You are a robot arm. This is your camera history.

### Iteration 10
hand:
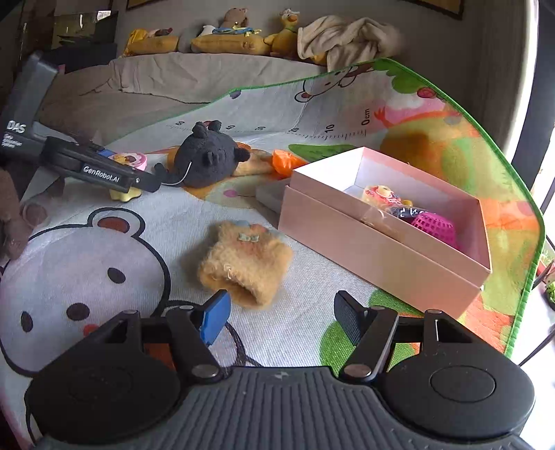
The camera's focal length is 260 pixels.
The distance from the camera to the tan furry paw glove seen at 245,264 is 0.18 m.
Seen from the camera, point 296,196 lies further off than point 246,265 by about 0.05 m.
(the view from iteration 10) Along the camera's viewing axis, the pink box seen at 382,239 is 0.19 m out.
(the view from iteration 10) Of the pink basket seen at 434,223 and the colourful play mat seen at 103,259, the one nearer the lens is the colourful play mat.

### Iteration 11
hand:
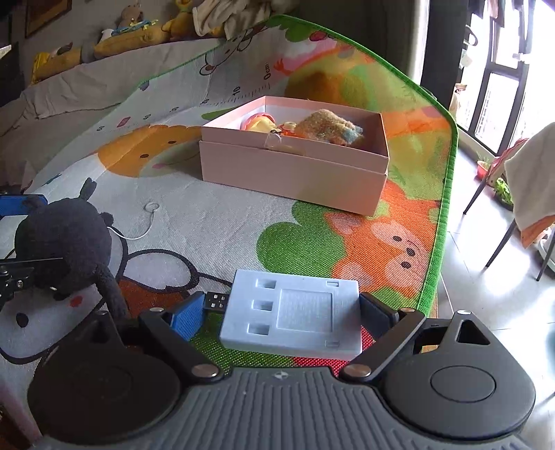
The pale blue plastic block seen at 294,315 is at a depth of 0.12 m.
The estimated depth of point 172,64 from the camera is 0.92 m.
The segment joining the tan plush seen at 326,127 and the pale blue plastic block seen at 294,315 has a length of 0.25 m.
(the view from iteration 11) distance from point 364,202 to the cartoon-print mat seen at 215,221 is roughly 0.14 m
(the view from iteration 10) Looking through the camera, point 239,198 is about 0.30 m away.
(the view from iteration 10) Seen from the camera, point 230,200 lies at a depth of 0.29 m.
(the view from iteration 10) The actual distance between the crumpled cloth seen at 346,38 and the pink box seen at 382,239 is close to 0.97 m.
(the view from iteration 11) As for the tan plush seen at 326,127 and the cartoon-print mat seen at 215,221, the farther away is the tan plush.
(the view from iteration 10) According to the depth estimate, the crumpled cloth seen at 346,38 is 0.77 m from the camera.
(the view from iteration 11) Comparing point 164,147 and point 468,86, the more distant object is point 468,86.
